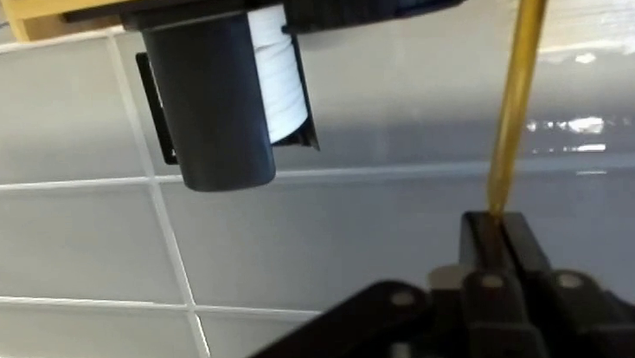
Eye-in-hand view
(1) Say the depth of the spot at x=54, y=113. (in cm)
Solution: 46.9
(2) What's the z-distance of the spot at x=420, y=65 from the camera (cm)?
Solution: 34.2
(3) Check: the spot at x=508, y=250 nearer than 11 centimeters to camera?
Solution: No.
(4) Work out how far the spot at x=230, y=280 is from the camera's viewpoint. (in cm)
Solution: 45.5
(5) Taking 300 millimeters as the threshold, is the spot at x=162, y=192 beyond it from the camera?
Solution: Yes.
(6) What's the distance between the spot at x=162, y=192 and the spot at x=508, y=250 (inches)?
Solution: 13.7
